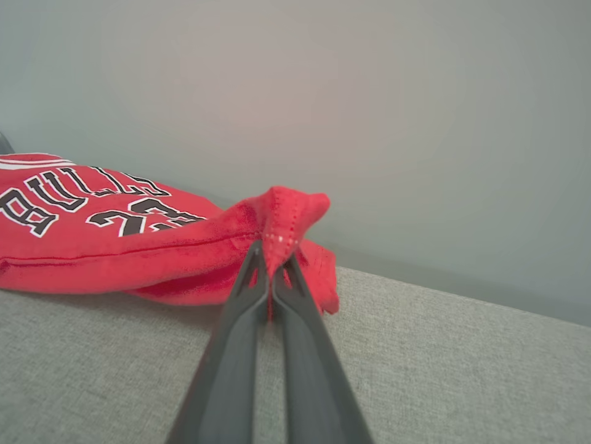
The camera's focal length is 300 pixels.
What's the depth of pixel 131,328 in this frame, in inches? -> Approximately 6.1 inches.
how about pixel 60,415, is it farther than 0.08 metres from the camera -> yes
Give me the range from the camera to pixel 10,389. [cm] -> Approximately 12.0 centimetres.
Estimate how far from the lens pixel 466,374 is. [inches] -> About 6.7 inches from the camera.
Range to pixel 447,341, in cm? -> Roughly 18.5 centimetres from the viewpoint.
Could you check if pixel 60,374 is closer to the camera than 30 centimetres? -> yes
